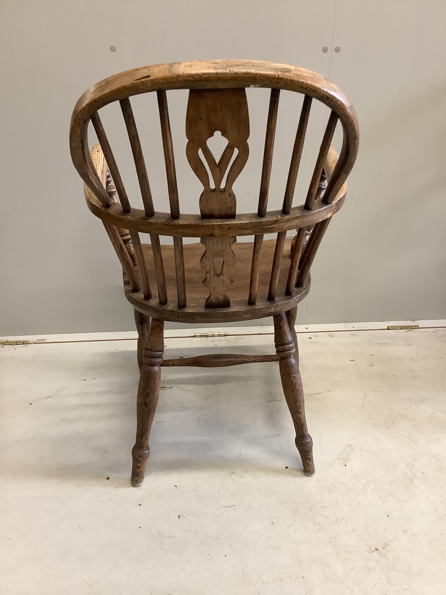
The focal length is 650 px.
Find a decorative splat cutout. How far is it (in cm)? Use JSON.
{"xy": [220, 196], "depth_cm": 121.7}
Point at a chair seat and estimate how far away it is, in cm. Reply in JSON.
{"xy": [203, 291], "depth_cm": 151.3}
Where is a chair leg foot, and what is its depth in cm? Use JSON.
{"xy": [147, 398], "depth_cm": 155.3}
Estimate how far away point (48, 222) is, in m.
2.00
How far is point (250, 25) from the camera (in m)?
1.72
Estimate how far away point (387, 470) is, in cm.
164.6
